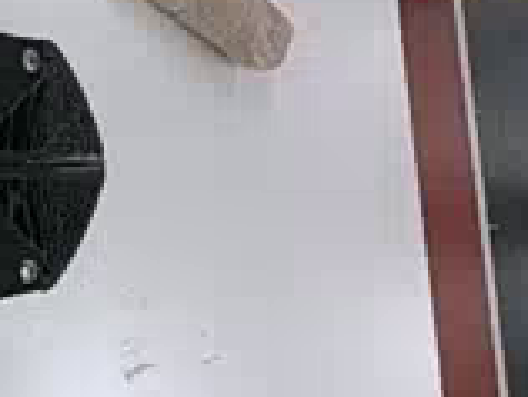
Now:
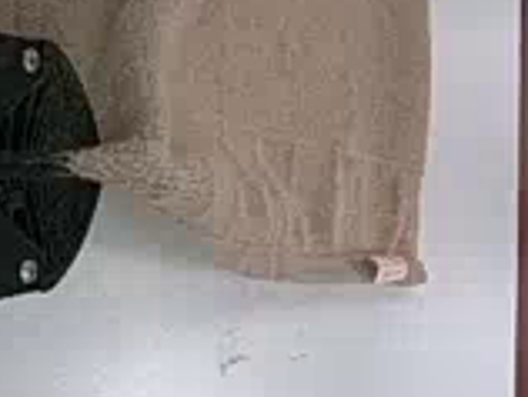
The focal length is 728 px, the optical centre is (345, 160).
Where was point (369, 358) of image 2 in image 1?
[281, 366]
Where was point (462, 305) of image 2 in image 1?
[373, 302]
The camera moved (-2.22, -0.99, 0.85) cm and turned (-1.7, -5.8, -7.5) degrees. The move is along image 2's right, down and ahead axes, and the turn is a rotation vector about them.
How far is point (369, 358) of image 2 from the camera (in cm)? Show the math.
In image 1: (281, 366)
Lens distortion: small
With the camera's turn undone = (281, 366) rotated by (1.7, 5.8, 7.5) degrees = (330, 337)
Parallax in x = 330 - 369 = -39 px
Pixels from centre = 330 - 345 = -15 px
Depth = (focal length * move right - pixels from centre * move ahead) / parallax = (728 * (-2.22) - (-15) * 0.85) / (-39) = (-1616.16 - (-12.75)) / (-39) = -1603.41 / (-39) = 41.1 cm
